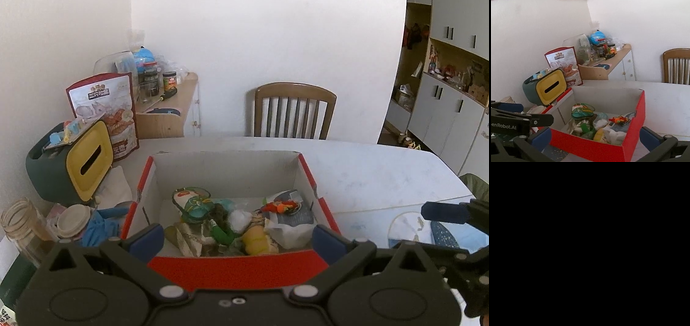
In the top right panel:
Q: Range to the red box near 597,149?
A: ~269 mm
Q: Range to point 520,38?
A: ~673 mm
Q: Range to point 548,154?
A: ~377 mm
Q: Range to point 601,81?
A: ~757 mm
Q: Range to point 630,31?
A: ~1155 mm
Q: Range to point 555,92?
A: ~663 mm
